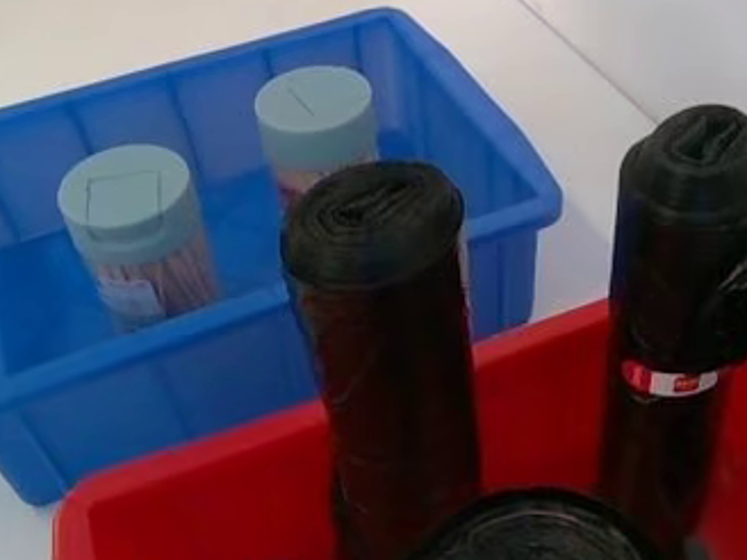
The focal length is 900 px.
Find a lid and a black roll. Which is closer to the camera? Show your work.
Lid: pixel (317, 119), depth: about 36.6 cm
Black roll: pixel (367, 249), depth: about 19.6 cm
Depths: 19.6 < 36.6
Closer to the camera: black roll
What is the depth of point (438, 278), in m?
0.203
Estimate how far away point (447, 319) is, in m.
0.212
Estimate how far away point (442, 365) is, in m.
0.220
